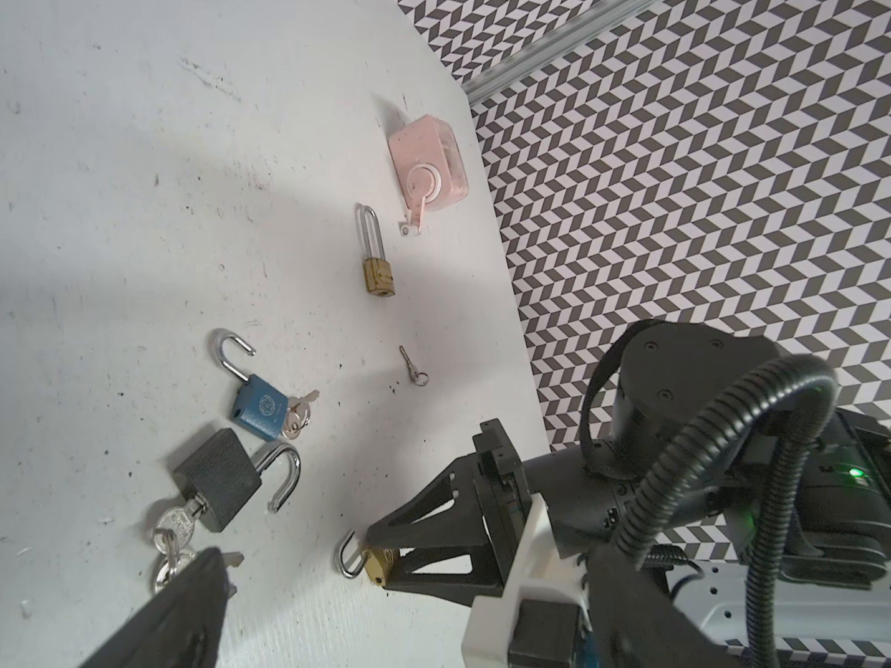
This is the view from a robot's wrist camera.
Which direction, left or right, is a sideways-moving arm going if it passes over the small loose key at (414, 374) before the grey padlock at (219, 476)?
left
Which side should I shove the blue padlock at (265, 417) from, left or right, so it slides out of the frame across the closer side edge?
right
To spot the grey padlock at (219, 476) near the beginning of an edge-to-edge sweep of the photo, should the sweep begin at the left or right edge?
left
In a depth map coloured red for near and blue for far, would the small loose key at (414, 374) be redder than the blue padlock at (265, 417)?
no
